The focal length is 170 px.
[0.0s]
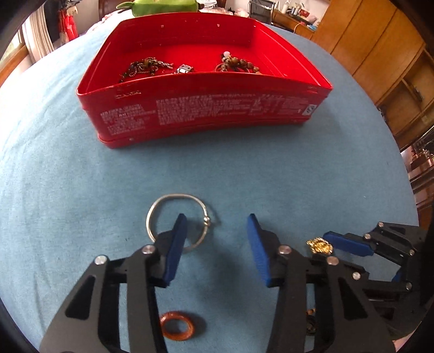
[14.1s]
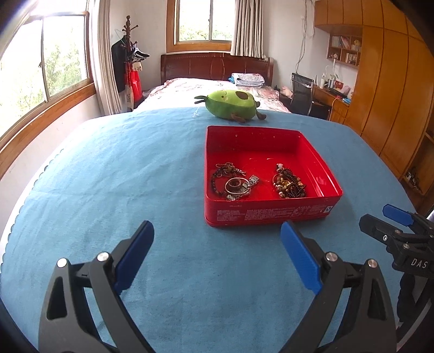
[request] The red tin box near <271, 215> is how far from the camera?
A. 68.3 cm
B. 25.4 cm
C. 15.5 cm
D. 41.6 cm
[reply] B
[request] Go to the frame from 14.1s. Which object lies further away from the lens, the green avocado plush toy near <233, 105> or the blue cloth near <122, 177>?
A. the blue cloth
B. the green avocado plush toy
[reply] B
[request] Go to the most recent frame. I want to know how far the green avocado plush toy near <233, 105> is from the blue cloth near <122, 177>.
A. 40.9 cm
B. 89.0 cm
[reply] A
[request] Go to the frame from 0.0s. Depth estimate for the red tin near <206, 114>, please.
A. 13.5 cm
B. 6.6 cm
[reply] A
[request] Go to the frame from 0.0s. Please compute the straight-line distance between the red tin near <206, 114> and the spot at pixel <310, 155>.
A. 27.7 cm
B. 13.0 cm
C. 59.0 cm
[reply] B
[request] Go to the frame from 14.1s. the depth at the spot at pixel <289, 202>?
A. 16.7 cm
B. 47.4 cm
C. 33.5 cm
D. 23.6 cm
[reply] D
